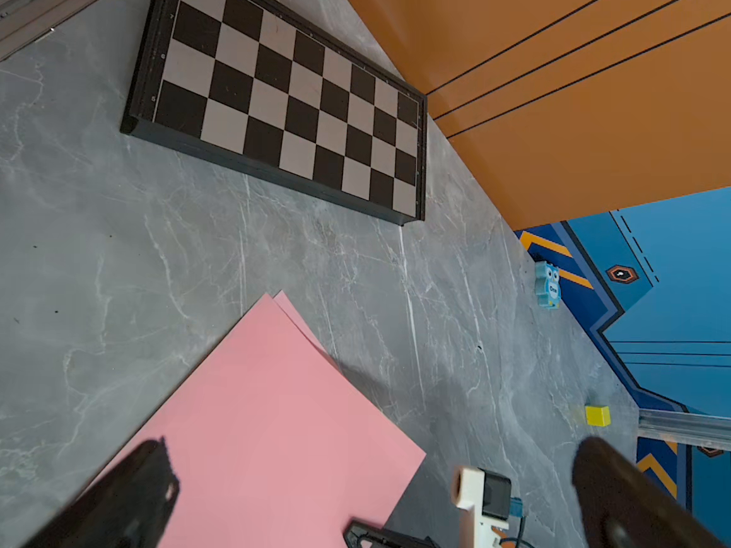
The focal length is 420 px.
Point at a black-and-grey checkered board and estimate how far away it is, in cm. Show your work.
Location: (288, 91)
Edge pixels: (143, 35), (424, 129)
Apparent span = √((424 - 143)² + (129 - 35)²) = 296 px
Real span ≈ 31.1 cm
Depth = focal length · real span / apparent span = 420 · 31.1 / 296 = 44.1 cm
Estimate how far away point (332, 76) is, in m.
0.443
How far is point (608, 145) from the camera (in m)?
0.546
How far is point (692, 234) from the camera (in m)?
0.587
